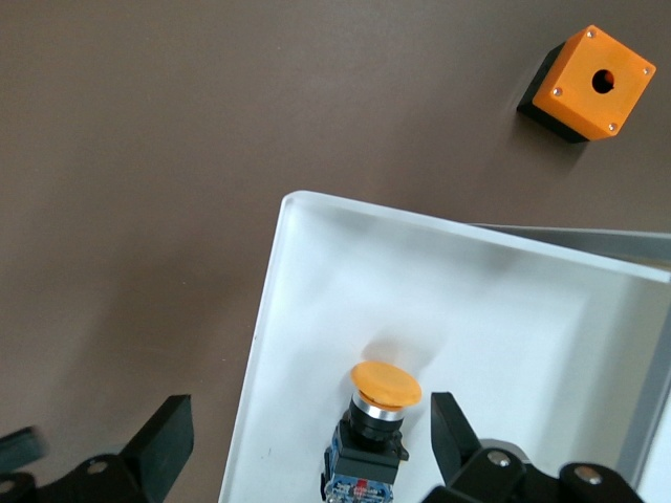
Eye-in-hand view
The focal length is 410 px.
<question>Pixel (588, 437) is how far from the camera in centimeters? Format: JSON</question>
<answer>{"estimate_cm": 24}</answer>
<question>Checking: how far is pixel (390, 171) from my camera right now in centimeters? Format: JSON</question>
<answer>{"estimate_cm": 43}</answer>
<question>how far pixel (294, 57) from pixel (588, 437)
[centimeters] Format: JSON</question>
<answer>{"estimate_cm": 40}</answer>
<question>How far is pixel (39, 83) located from pixel (376, 363) in centimeters? Format: JSON</question>
<answer>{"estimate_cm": 43}</answer>
<question>From the camera's point of view, which is nearer: pixel (294, 57) or pixel (376, 363)? Format: JSON</question>
<answer>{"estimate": "pixel (376, 363)"}</answer>
<question>How far is pixel (640, 70) from where the picture was taken in centimeters? Format: JSON</question>
<answer>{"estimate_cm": 37}</answer>
